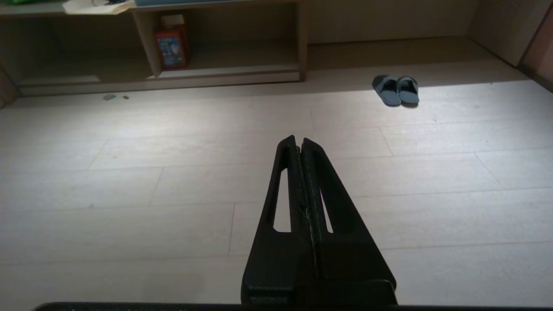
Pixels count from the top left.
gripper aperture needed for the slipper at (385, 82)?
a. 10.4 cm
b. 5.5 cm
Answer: a
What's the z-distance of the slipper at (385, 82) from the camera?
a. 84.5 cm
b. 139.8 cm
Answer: b
